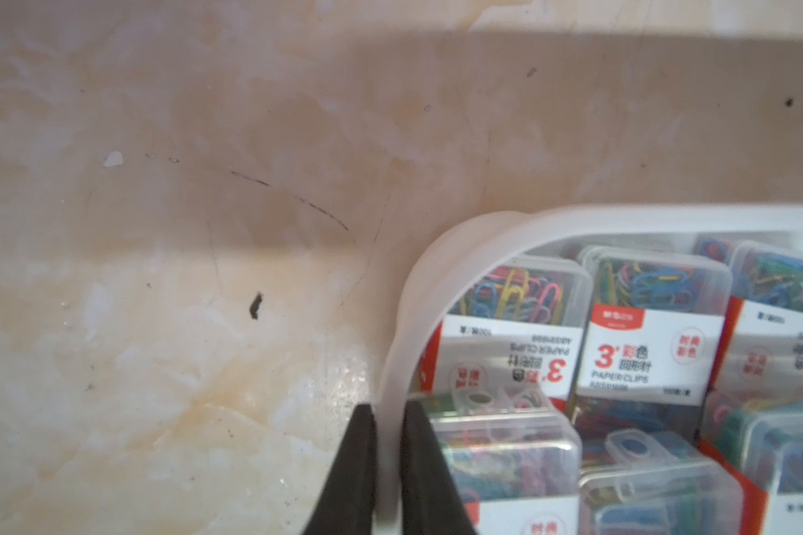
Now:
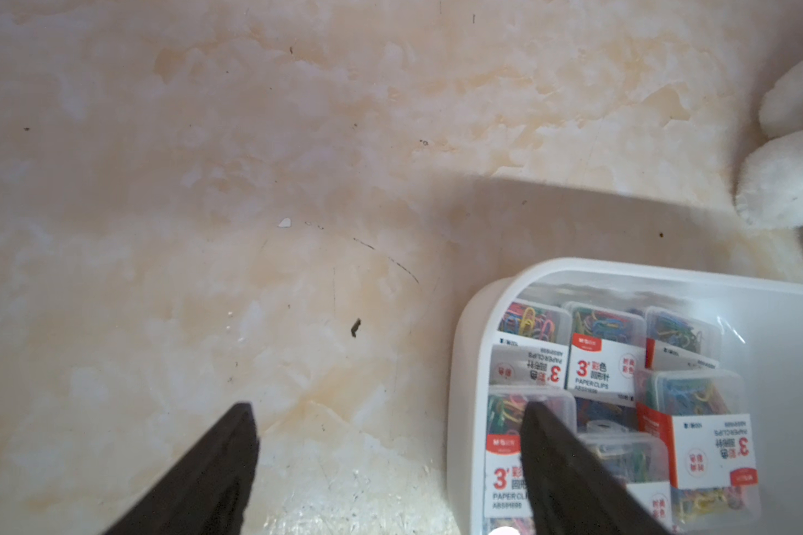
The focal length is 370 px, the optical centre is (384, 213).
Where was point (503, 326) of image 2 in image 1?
[467, 304]
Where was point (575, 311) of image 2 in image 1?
[602, 263]
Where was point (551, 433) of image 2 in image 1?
on the gripper
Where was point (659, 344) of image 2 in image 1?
[750, 307]
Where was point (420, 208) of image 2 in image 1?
[341, 107]
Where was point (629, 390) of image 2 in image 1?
[686, 381]
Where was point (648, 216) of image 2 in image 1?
[770, 70]
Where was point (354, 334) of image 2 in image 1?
[255, 315]
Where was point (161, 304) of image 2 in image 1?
out of view
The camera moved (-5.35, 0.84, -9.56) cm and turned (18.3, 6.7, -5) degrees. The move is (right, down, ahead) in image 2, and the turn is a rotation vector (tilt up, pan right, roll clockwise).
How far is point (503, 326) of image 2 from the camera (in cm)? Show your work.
Same point in image 1: (467, 304)
Lens distortion: small
Corrected for the turn = (467, 304) rotated by (-18.3, -6.7, 5) degrees = (416, 448)
Parallax in y = 448 - 326 = 122 px
Pixels from centre = 448 - 213 = 235 px
Depth = (focal length × move down - pixels from centre × move ahead) / parallax = (370 × 0.84 - 235 × (-9.56)) / 122 = (310.8 - (-2246.6)) / 122 = 2557.4 / 122 = 21.0 cm
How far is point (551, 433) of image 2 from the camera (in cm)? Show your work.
Same point in image 1: it moves with the camera, so can't triangulate
Depth ≈ 8.1 cm
